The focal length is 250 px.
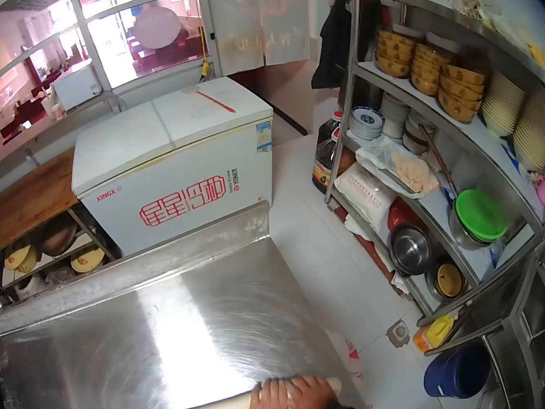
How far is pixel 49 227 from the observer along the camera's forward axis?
1.100 meters

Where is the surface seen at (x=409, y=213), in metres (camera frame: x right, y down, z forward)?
(0.938, 0.043, 1.509)

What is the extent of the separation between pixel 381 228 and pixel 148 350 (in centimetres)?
148.5

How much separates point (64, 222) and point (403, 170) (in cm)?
199.0

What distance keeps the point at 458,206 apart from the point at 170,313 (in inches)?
48.21

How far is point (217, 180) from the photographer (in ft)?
4.534

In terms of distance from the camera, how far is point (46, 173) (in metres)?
1.043

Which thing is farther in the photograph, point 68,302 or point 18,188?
point 18,188

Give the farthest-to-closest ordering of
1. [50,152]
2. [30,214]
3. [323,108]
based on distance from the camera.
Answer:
[323,108] → [50,152] → [30,214]

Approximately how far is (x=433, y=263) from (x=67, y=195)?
7.021 feet

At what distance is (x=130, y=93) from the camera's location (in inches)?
52.65

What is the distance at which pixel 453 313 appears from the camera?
1.085 m

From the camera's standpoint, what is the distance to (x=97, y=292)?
0.561 metres

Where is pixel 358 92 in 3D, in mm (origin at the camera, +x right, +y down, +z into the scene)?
(576, -711, 1423)

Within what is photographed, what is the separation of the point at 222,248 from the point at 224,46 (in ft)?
4.938

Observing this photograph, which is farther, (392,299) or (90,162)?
(392,299)

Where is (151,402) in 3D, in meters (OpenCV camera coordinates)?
(-0.282, 0.505, 0.430)

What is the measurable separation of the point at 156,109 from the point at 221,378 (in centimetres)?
136.4

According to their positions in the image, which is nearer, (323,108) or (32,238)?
(32,238)

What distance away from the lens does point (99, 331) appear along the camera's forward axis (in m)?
0.527

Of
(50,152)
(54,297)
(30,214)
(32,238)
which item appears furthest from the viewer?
(50,152)

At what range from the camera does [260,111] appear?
47.54 inches

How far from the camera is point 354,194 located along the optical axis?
1604 millimetres
